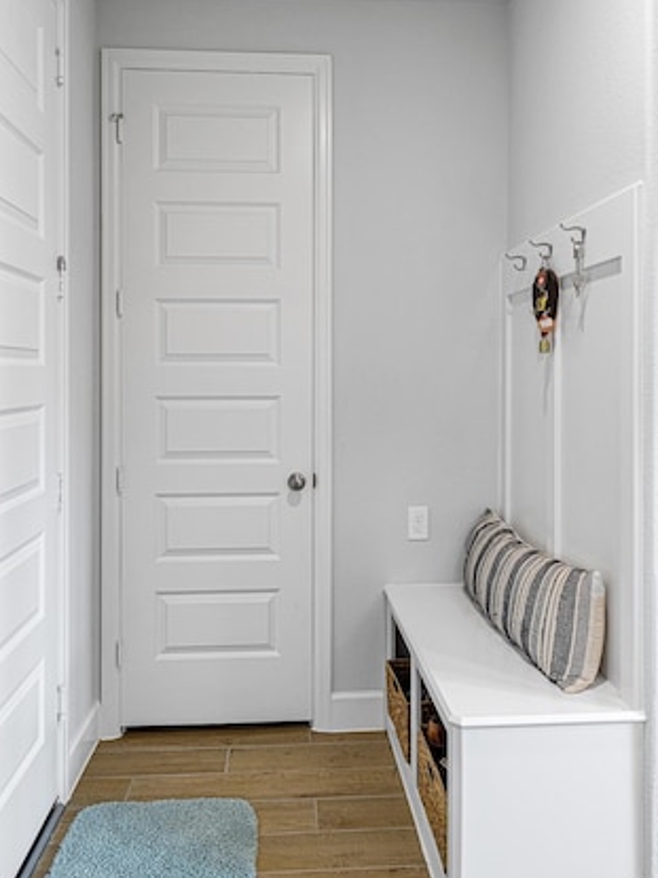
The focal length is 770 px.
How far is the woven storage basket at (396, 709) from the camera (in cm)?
251.2
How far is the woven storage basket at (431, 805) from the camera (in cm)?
199.0
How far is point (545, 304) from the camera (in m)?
2.168
